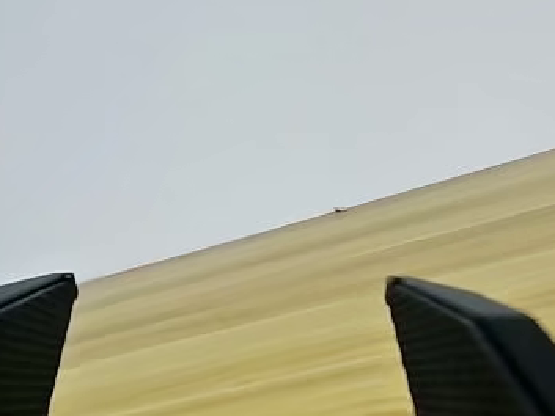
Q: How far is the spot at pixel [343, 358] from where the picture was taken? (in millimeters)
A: 391 mm
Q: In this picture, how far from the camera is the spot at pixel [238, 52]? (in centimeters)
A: 70.7 cm
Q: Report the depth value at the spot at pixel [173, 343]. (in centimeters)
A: 48.7 cm
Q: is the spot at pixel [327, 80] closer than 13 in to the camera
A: no
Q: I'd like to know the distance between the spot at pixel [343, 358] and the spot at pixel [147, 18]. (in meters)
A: 0.545 m
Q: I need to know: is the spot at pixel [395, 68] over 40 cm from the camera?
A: yes
